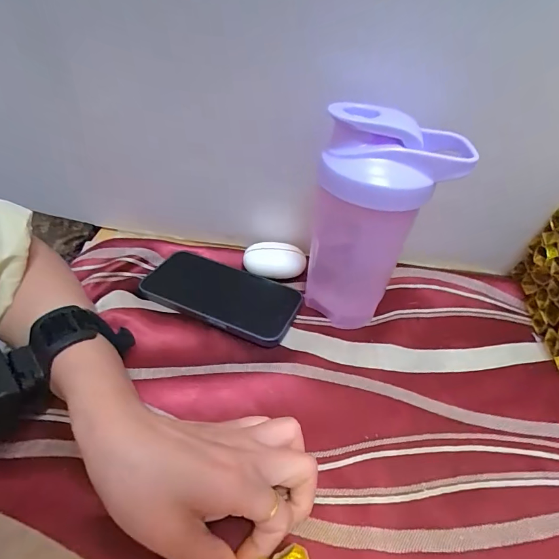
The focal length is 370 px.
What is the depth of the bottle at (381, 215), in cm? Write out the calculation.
Opposite edges: (392, 108), (356, 328)
Actual size ~ 18.3 cm
Apparent size = sqrt((392 - 356)**2 + (328 - 108)**2) = 223 px
Distance from the camera = focal length * actual size / apparent size = 370 * 18.3 / 223 = 30.4 cm
